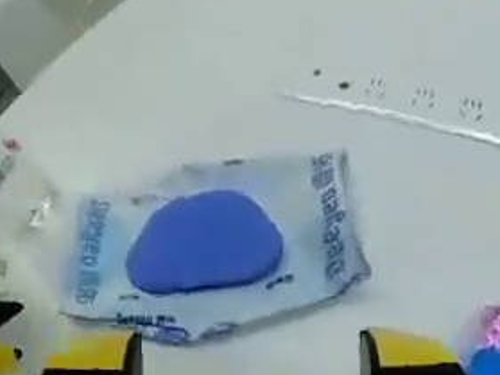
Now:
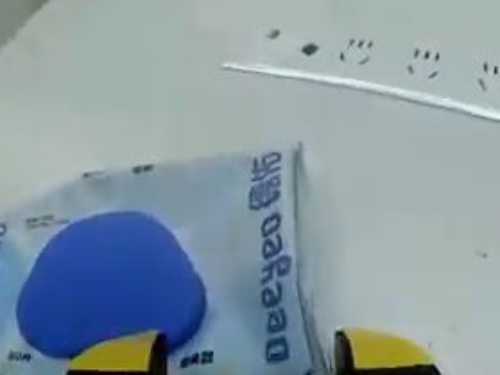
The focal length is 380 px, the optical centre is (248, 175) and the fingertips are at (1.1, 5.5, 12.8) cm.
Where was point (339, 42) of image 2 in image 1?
[364, 80]
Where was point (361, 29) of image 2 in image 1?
[380, 69]
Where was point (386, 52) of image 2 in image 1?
[401, 85]
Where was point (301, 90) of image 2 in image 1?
[342, 116]
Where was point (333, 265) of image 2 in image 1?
[372, 228]
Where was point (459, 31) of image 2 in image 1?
[468, 72]
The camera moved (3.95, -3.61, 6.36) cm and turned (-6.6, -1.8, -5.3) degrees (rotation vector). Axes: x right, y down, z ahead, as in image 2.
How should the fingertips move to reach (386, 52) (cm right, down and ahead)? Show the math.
Same point in image 1: (401, 85)
Lens distortion: too large to triangulate
Depth ≈ 23.5 cm
Right of the camera ≈ 9.3 cm
Down from the camera ≈ -8.2 cm
Offset = (right, down, depth) - fingertips = (9.3, -8.2, 23.5) - (1.1, 5.5, 12.8) = (8.2, -13.7, 10.7) cm
Between the fingers? no
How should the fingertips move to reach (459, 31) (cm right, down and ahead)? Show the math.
Same point in image 1: (468, 72)
Lens distortion: too large to triangulate
Depth ≈ 22.9 cm
Right of the camera ≈ 15.2 cm
Down from the camera ≈ -10.4 cm
Offset = (right, down, depth) - fingertips = (15.2, -10.4, 22.9) - (1.1, 5.5, 12.8) = (14.1, -15.9, 10.1) cm
Between the fingers? no
